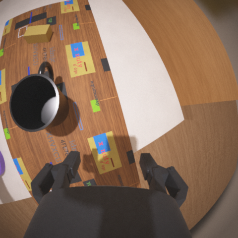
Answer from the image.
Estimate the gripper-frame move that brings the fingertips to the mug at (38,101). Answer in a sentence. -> The fingertips will meet the mug at (38,101) after a gripper-frame move of 6.1 inches to the left, 1.9 inches up and 4.3 inches forward.
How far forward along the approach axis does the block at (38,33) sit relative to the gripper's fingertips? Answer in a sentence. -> Only counting the approach direction, the block at (38,33) is forward of the fingertip plane by 4.7 inches.
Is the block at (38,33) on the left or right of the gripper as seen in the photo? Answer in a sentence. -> Aligning the TCP with the block at (38,33) requires a shift to the left.
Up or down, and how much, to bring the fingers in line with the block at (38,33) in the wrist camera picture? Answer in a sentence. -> In the eye-in-hand camera, the up/down gap between the gripper's aim and the block at (38,33) is 8.3 inches up.
